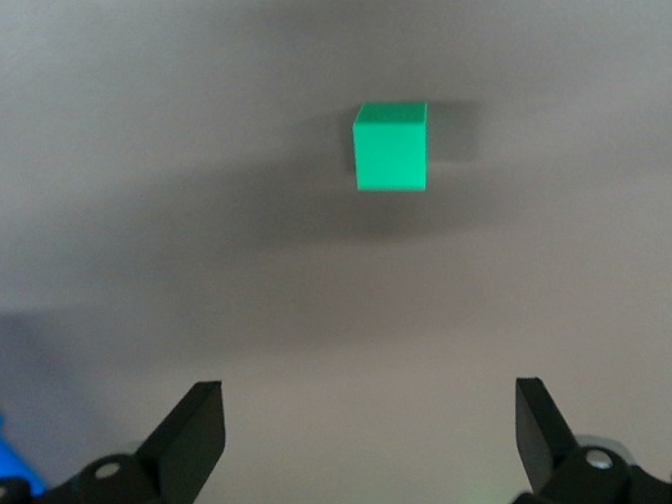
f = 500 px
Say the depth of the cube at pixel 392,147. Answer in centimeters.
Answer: 25.1 cm
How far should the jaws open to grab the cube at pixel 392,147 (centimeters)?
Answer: 3.7 cm
